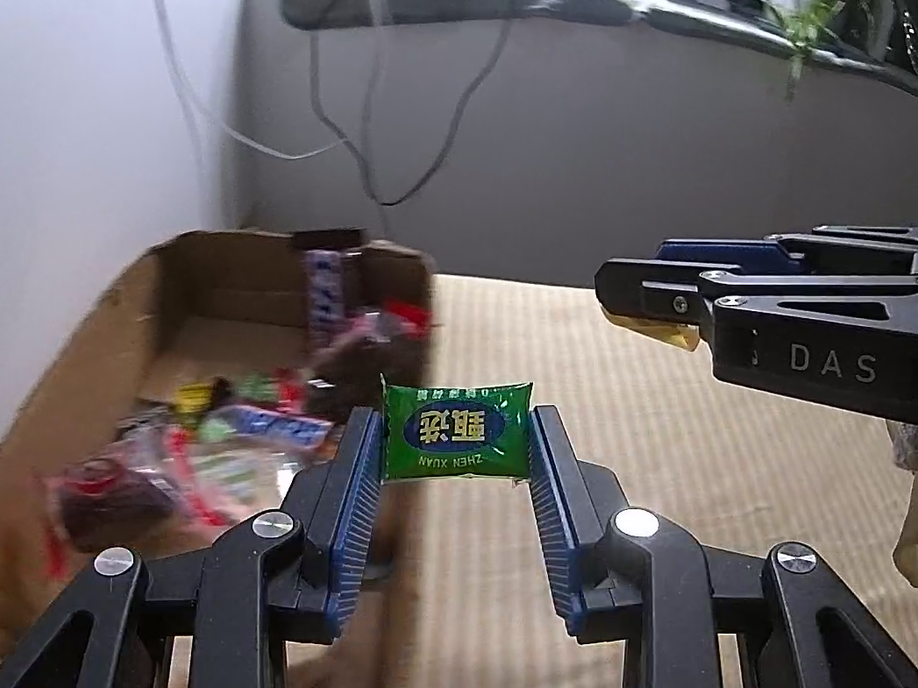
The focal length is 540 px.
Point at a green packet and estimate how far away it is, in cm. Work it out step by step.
Location: (457, 431)
Endpoints: (458, 388), (458, 477)
Apparent size = 477 - 388 = 89 px
Real size ≈ 2.1 cm
Depth = focal length * real size / apparent size = 540 * 2.1 / 89 = 12.7 cm
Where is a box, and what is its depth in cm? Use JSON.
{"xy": [115, 315], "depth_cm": 24.5}
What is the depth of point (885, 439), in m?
0.276
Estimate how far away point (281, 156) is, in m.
0.662
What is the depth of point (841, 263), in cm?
14.6
